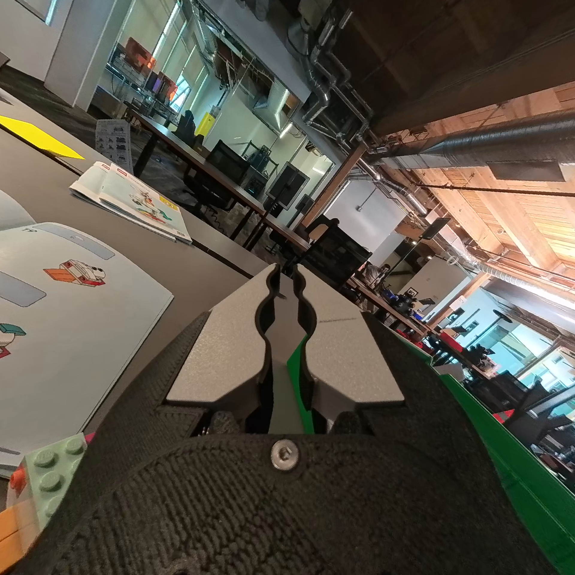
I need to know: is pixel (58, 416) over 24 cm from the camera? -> No.
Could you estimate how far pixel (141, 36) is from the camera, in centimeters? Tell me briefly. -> Pixel (141, 36) is at a depth of 449.8 cm.
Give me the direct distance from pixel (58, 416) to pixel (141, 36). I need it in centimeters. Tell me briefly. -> Taking depth into account, pixel (58, 416) and pixel (141, 36) are 697.2 cm apart.
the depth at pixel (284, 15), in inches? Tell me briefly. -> The depth of pixel (284, 15) is 145.0 in.
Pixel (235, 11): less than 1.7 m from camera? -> No.
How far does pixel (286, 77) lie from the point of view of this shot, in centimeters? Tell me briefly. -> In camera coordinates, pixel (286, 77) has a depth of 403.7 cm.
